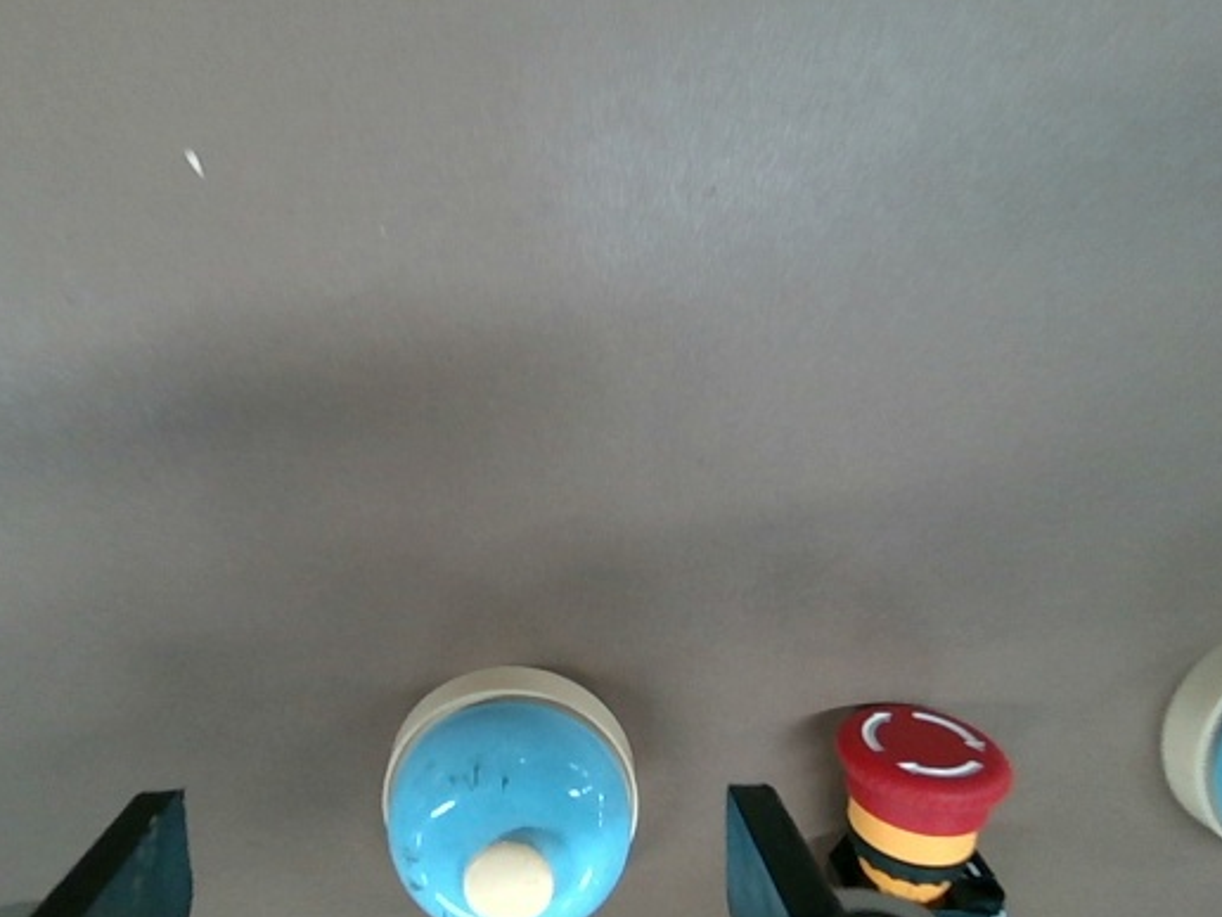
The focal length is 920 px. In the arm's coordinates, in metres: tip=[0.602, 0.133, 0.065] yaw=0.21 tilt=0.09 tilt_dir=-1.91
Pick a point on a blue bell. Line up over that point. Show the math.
Blue bell: at (507, 804)
Where the gripper would land: (484, 652)
Error right in the picture ≈ 0.008 m
Error up in the picture ≈ -0.022 m
Picture right, in the arm's axes = (cos(yaw), sin(yaw)) = (cos(0.21), sin(0.21)) = (0.978, 0.208)
Picture up, in the arm's axes = (-sin(yaw), cos(yaw)) = (-0.208, 0.978)
Move = error right × picture right + error up × picture up = 0.008 × (0.978, 0.208) + (-0.022) × (-0.208, 0.978) = (0.012, -0.020) m
New position = tip + move = (0.602, 0.133) + (0.012, -0.020) = (0.614, 0.113) m
Length of the move = √(0.012² + (-0.020)²) = 0.023 m
Lined up to begin with (within 0.02 m)? 0.023 ≥ 0.02, so no
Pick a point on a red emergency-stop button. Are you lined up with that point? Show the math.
Red emergency-stop button: at (920, 787)
Where the gripper would land: (484, 652)
Error right in the picture ≈ 0.099 m
Error up in the picture ≈ -0.019 m
Picture right, in the arm's axes = (cos(yaw), sin(yaw)) = (cos(0.21), sin(0.21)) = (0.978, 0.208)
Picture up, in the arm's axes = (-sin(yaw), cos(yaw)) = (-0.208, 0.978)
Move = error right × picture right + error up × picture up = 0.099 × (0.978, 0.208) + (-0.019) × (-0.208, 0.978) = (0.101, 0.002) m
New position = tip + move = (0.602, 0.133) + (0.101, 0.002) = (0.703, 0.135) m
Length of the move = √(0.101² + 0.002²) = 0.101 m
Lined up (within 0.02 m)? 0.101 ≥ 0.02, so no
